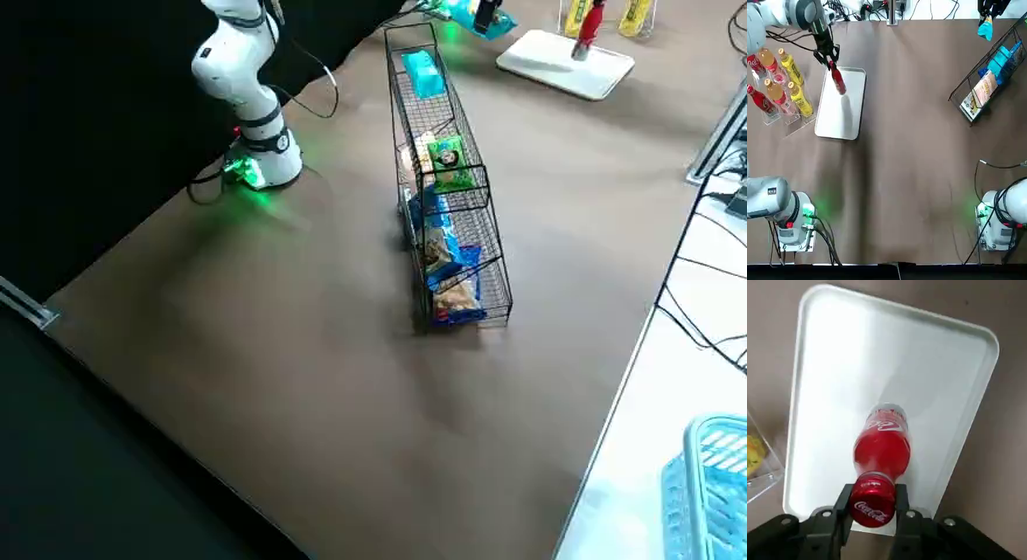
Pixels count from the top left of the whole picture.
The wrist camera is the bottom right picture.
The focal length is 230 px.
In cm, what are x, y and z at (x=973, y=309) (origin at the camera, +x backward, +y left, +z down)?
(-29.7, -11.4, -14.5)

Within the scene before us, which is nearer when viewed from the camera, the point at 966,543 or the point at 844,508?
the point at 966,543

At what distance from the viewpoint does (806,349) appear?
12.10 inches

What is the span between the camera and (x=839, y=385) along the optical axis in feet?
1.068

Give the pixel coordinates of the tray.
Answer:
[933,356]

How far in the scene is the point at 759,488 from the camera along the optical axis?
0.385 m

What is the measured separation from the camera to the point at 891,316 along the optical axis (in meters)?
0.296

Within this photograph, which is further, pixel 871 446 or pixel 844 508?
pixel 871 446

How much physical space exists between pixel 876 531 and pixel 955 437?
0.234 m

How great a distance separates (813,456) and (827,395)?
0.105 metres

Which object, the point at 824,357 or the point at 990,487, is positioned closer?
the point at 824,357

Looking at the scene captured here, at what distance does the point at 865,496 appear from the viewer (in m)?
0.130

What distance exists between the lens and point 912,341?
12.10 inches

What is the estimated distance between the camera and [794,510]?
401 mm

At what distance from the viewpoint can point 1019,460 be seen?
38.1 centimetres

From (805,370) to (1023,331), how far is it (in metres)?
0.306

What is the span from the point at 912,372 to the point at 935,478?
186 mm

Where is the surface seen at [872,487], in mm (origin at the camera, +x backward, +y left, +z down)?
(-132, 8, 40)
